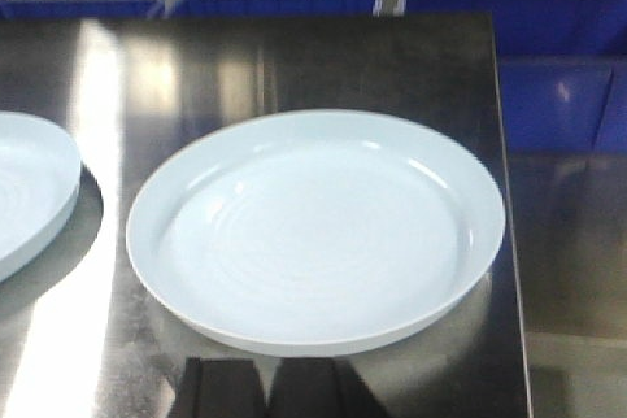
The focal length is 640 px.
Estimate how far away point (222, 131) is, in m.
0.384
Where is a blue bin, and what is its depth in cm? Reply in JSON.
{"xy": [619, 33], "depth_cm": 111.7}
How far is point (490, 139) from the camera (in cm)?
38.1
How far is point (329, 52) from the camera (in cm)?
50.2
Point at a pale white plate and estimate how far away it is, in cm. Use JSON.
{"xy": [317, 231], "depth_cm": 33.4}
